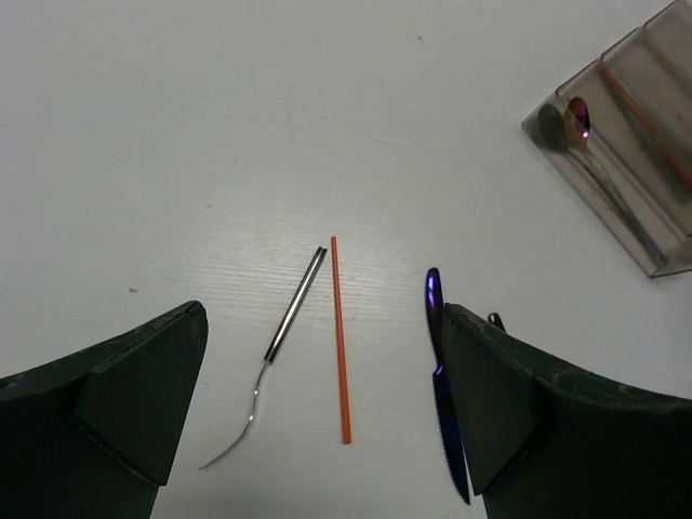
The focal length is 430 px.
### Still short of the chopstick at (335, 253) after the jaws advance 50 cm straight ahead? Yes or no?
no

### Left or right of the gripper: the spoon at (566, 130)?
From the hand's current position, the spoon at (566, 130) is to the right.

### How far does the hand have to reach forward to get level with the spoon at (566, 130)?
Along the gripper's pointing direction, the spoon at (566, 130) lies ahead of the fingertips by 33.1 cm.

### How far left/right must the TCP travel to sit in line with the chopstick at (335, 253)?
The side offset from the fingertips to the chopstick at (335, 253) works out to 0.2 cm right.

